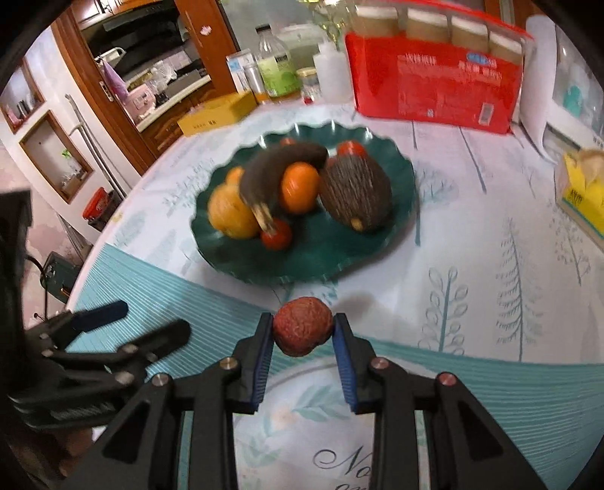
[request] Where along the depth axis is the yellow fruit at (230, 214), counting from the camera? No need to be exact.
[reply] 19 centimetres.
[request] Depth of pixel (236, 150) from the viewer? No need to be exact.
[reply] 28 centimetres.
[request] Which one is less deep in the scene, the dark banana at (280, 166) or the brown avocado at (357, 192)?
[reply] The brown avocado.
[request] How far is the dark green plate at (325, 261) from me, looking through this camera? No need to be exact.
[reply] 18 centimetres.
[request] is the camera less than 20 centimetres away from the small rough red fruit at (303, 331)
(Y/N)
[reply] Y.
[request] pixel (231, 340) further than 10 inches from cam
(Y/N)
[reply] N.
